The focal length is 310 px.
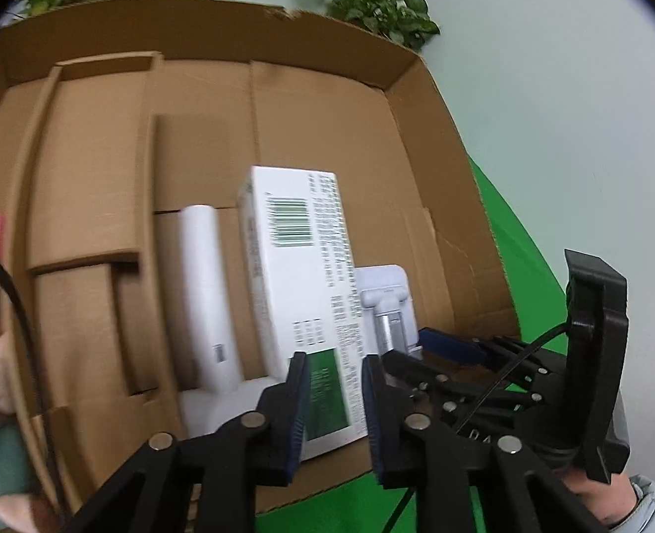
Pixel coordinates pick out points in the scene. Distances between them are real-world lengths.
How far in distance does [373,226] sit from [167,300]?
182 millimetres

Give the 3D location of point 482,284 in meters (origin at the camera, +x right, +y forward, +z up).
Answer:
(0.146, 0.262, -0.016)

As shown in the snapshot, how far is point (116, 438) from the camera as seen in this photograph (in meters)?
0.100

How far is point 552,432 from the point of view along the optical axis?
0.111m

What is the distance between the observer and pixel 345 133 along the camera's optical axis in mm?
288

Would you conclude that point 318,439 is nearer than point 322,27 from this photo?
Yes

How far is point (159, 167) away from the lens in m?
0.180

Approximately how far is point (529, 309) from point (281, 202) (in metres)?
0.404

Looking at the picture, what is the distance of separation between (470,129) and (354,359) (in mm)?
732

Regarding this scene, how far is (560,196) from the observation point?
0.478 meters

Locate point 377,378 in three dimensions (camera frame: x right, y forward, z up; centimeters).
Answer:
(1.7, 10.1, -3.9)

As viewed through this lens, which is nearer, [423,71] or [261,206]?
[261,206]

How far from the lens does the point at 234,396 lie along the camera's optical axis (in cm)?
13.5

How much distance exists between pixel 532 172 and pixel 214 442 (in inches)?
27.88

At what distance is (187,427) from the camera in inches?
4.61

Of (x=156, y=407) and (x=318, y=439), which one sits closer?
(x=156, y=407)

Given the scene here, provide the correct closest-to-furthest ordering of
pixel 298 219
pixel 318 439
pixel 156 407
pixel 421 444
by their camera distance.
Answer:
pixel 421 444 < pixel 156 407 < pixel 318 439 < pixel 298 219

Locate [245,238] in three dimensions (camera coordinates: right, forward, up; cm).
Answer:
(-5.2, 18.6, 1.8)

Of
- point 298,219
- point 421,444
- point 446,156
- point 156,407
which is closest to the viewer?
point 421,444

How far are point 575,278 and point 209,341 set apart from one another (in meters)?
0.194

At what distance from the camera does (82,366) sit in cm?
10.6

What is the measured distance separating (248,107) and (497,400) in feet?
0.940

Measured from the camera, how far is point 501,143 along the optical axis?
23.38 inches
